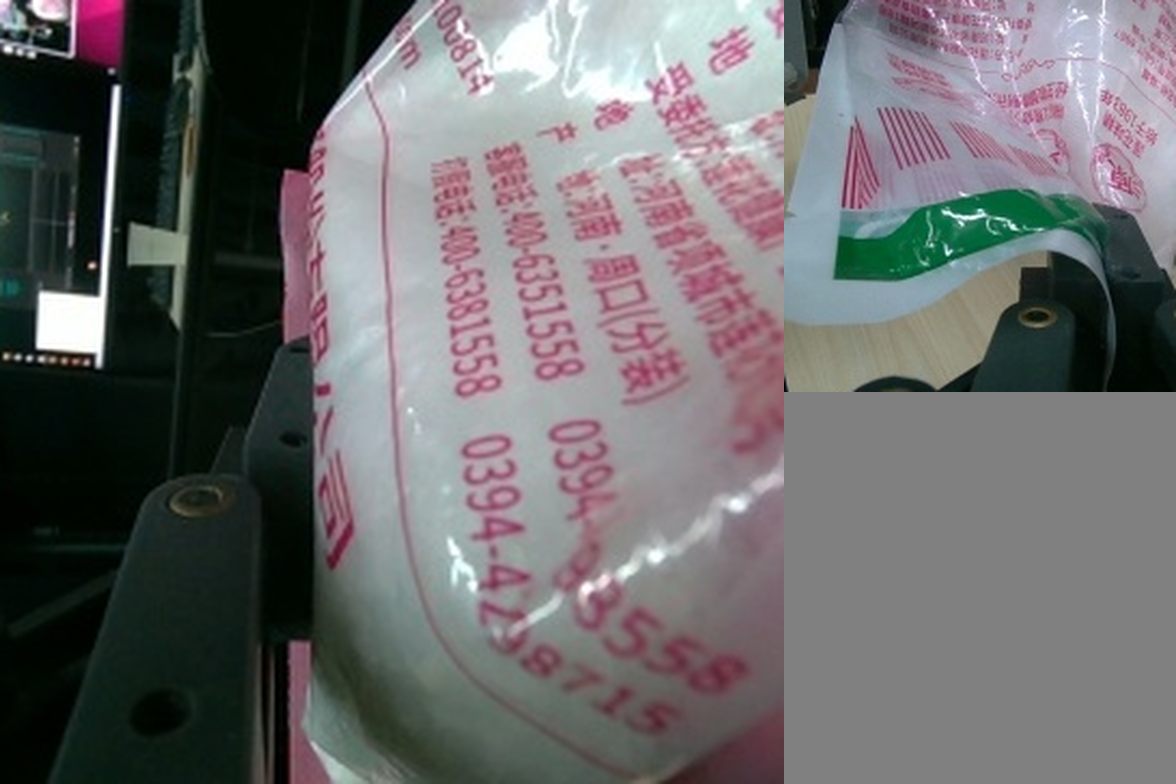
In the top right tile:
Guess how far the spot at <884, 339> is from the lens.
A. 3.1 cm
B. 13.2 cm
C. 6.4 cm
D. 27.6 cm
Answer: D.
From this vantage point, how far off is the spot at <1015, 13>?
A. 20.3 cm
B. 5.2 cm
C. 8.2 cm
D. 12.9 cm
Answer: D.
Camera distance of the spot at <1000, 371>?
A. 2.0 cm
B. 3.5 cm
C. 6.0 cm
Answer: C.
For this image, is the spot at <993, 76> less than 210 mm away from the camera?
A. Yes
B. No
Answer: A.
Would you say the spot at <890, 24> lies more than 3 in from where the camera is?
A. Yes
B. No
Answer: A.
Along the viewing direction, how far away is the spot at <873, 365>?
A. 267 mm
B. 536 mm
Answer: A.
